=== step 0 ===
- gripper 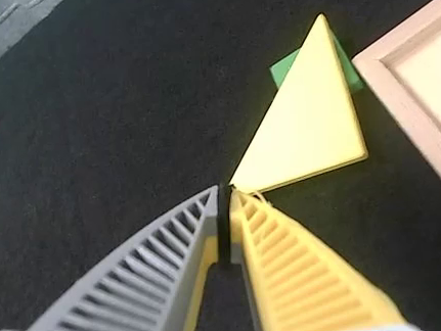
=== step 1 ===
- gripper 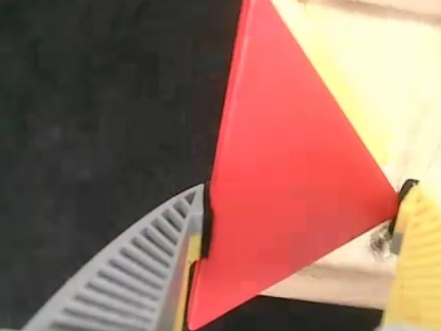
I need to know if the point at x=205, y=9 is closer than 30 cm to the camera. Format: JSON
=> {"result": true}
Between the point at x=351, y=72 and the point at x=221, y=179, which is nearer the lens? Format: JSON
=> {"result": "point at x=221, y=179"}
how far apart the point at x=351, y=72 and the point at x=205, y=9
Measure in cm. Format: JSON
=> {"result_cm": 5.4}
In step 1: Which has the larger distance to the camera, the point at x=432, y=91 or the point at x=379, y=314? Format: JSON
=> {"result": "point at x=379, y=314"}
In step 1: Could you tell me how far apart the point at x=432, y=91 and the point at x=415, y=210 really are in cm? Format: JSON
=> {"result_cm": 6.4}
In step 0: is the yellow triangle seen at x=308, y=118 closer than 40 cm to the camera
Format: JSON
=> {"result": true}
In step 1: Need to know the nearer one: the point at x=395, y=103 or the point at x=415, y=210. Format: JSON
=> {"result": "point at x=415, y=210"}
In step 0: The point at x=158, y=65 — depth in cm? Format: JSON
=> {"result_cm": 28.9}
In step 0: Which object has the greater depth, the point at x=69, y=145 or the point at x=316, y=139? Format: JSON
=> {"result": "point at x=69, y=145"}
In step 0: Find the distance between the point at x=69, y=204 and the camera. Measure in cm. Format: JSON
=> {"result_cm": 28.2}
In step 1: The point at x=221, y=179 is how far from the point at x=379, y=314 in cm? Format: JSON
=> {"result_cm": 10.5}
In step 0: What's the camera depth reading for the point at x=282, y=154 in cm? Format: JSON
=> {"result_cm": 20.4}
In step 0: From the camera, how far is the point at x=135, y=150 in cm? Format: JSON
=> {"result_cm": 26.9}
